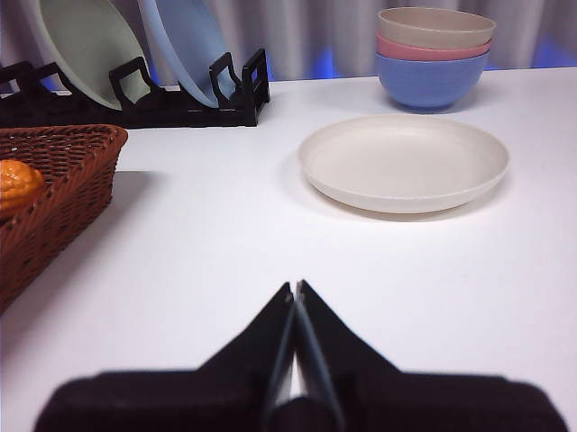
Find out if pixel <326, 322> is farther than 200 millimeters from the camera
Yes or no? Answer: no
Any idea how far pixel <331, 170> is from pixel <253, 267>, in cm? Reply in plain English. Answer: From pixel <331, 170> to pixel <253, 267> it is 16.1 centimeters.
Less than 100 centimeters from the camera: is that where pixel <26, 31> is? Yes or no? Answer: yes
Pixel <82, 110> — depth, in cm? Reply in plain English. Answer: The distance from the camera to pixel <82, 110> is 61.6 centimeters.
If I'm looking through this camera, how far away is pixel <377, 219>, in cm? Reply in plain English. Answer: Seen from the camera, pixel <377, 219> lies at a depth of 35.5 centimeters.
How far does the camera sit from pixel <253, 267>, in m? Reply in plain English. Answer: Relative to the camera, pixel <253, 267> sits at a depth of 0.312 meters.
